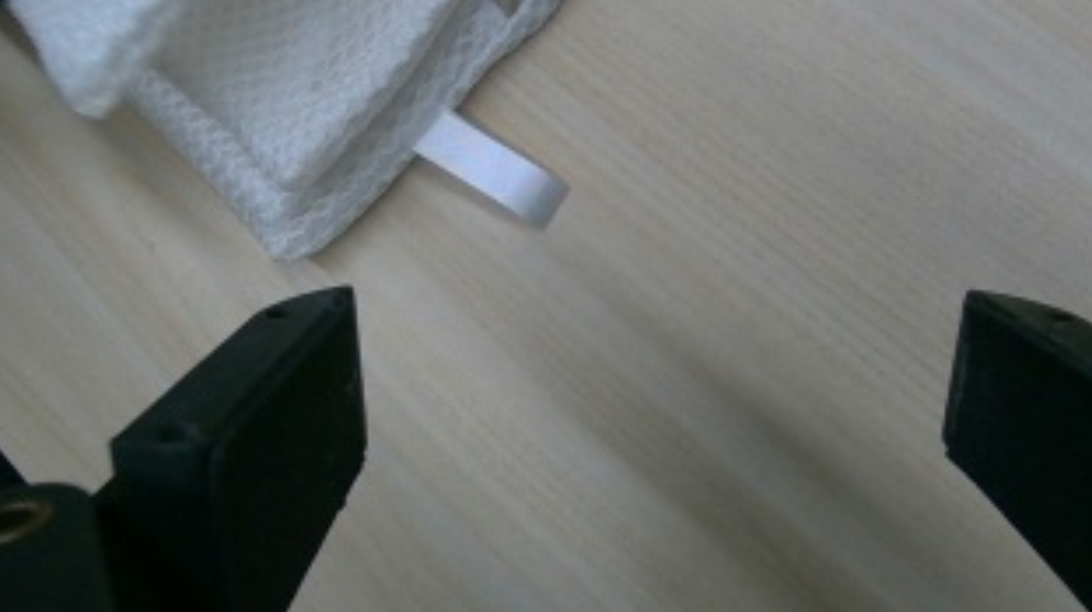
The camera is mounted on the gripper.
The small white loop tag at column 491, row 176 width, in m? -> Probably around 0.012 m.
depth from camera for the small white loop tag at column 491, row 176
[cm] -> 15.7 cm or so.
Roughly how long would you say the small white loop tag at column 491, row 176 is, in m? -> Approximately 0.032 m.
